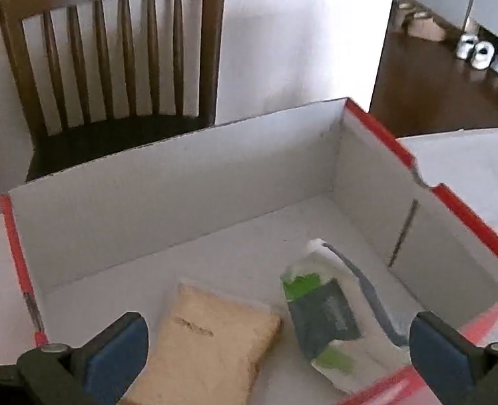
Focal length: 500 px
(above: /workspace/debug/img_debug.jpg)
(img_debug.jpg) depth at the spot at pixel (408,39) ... 249.7 centimetres
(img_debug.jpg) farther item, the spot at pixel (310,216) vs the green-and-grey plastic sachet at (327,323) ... the spot at pixel (310,216)
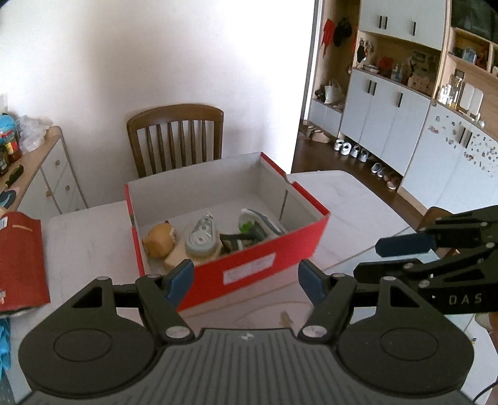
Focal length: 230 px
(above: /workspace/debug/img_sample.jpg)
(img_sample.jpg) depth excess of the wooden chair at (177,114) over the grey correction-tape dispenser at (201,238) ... 60.6 centimetres
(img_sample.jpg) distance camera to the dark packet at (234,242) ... 37.0 centimetres
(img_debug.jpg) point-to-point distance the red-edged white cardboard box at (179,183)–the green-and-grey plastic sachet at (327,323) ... 14.7 centimetres
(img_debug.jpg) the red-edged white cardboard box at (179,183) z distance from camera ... 36.8 centimetres
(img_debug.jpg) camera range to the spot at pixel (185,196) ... 37.9 centimetres
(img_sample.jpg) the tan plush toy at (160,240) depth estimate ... 35.2 centimetres
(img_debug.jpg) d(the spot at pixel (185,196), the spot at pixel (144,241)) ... 4.9 centimetres
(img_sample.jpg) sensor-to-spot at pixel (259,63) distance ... 98.7 centimetres
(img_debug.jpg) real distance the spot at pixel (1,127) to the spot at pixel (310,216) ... 86.4 centimetres
